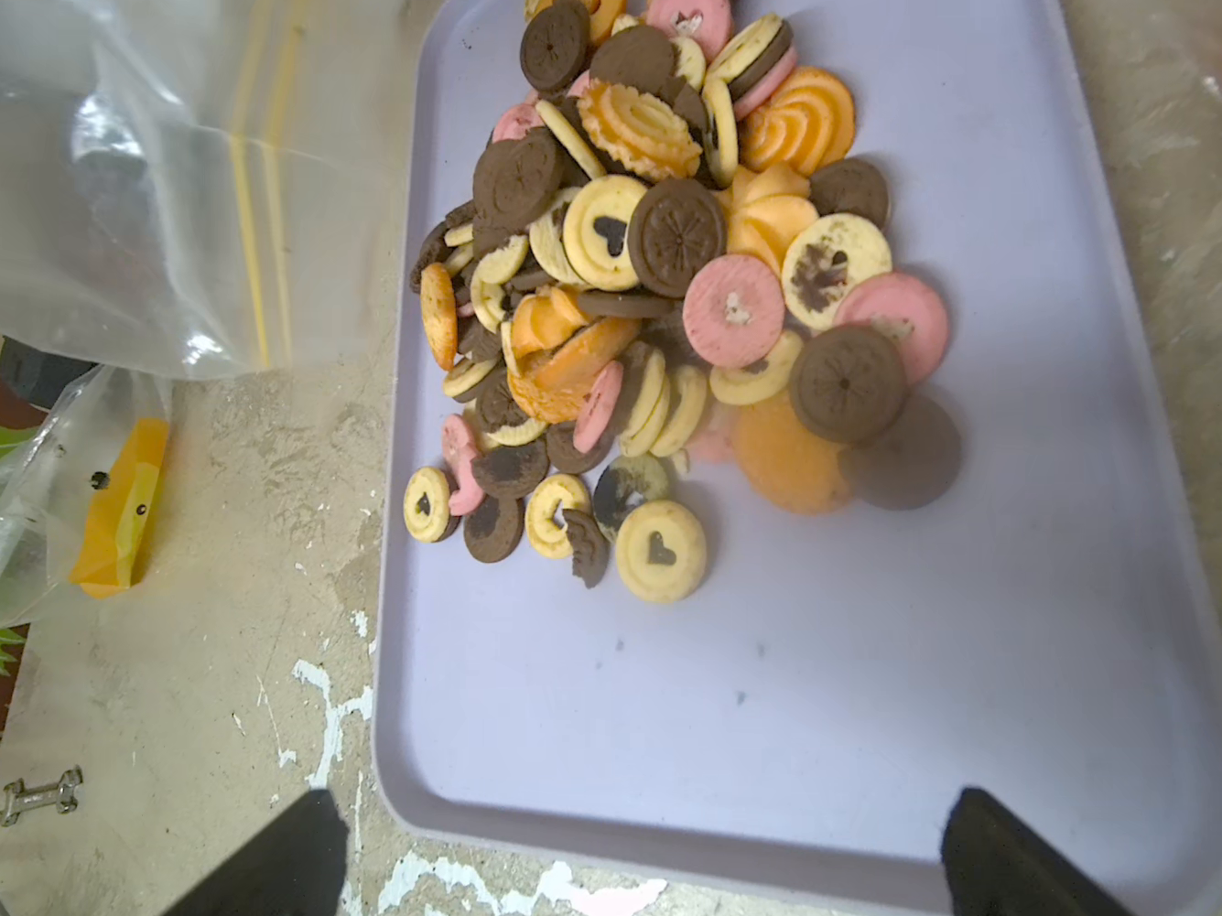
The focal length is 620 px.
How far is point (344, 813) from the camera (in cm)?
27.7
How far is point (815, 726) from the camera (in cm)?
17.0
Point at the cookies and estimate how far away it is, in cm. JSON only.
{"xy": [668, 261], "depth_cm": 18.2}
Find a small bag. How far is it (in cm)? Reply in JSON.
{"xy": [80, 506], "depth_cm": 39.8}
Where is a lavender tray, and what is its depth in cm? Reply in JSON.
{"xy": [814, 688], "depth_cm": 17.2}
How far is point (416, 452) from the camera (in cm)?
28.6
